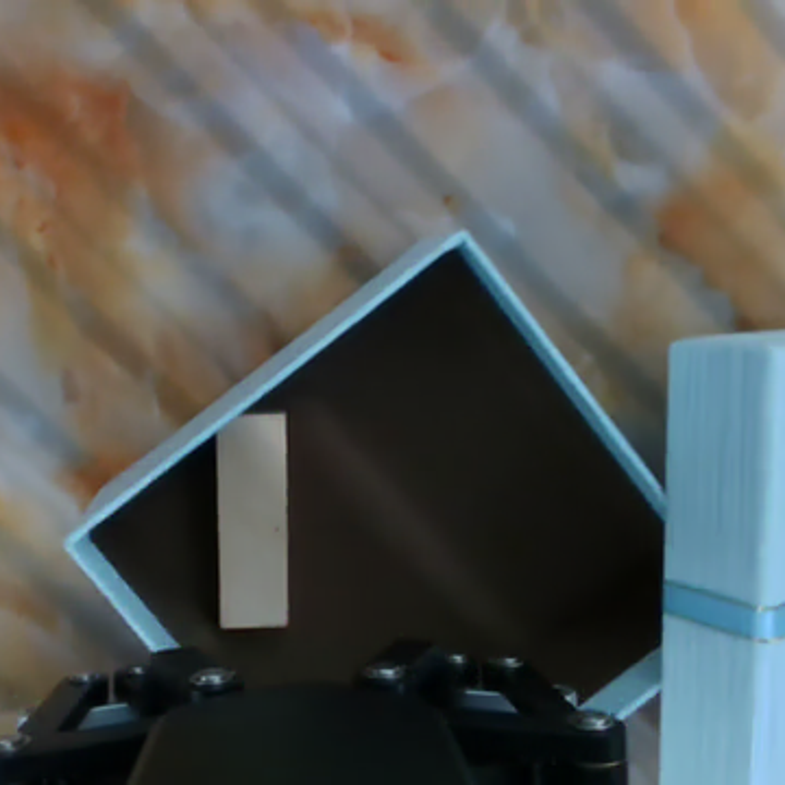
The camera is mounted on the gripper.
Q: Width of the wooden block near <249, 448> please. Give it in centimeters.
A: about 2.3 cm
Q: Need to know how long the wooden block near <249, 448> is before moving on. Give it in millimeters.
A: about 74 mm
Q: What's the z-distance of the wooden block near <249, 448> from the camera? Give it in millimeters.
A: about 335 mm
